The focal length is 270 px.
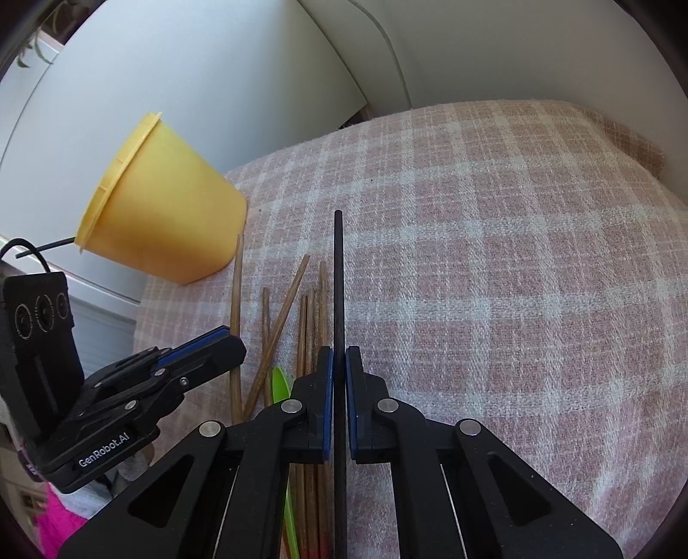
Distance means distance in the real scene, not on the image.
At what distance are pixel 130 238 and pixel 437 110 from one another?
0.273 meters

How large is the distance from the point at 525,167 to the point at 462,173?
0.046 metres

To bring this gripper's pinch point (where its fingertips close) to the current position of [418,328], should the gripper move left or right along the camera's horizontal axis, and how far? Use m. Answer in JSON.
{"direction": "right", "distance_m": 0.040}

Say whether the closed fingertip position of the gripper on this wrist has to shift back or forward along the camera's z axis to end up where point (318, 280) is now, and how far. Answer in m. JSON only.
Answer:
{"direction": "forward", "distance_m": 0.045}

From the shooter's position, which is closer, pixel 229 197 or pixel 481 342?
pixel 481 342

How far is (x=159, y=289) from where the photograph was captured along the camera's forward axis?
0.298 metres

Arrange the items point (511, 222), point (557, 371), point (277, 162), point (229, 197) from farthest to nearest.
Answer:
point (277, 162)
point (229, 197)
point (511, 222)
point (557, 371)

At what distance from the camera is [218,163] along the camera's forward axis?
1.249 feet

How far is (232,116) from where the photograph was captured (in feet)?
1.118

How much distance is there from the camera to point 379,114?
1.512 ft

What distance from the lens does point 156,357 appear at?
12.8 cm

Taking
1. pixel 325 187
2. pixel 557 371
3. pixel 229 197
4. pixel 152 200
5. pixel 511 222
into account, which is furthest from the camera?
pixel 229 197

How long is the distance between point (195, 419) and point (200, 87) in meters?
0.437

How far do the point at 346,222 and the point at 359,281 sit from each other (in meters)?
0.047

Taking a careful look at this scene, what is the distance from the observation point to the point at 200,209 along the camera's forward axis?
0.621ft

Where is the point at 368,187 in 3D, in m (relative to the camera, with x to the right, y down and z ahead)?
(0.021, -0.071, 0.183)

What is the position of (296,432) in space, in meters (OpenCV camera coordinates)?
(-0.013, 0.044, 0.070)

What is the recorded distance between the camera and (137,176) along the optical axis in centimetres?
13.2

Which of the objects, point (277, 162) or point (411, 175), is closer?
point (411, 175)

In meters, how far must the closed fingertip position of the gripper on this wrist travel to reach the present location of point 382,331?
0.028

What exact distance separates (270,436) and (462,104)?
0.260 m

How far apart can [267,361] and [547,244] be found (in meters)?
0.187

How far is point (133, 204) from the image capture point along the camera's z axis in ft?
0.450

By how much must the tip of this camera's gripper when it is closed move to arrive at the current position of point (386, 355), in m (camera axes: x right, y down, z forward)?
(0.024, 0.001, 0.006)

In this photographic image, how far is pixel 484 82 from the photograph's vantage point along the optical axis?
20.5cm

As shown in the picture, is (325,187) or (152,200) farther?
(325,187)

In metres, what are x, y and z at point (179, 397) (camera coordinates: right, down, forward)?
(-0.080, 0.056, 0.105)
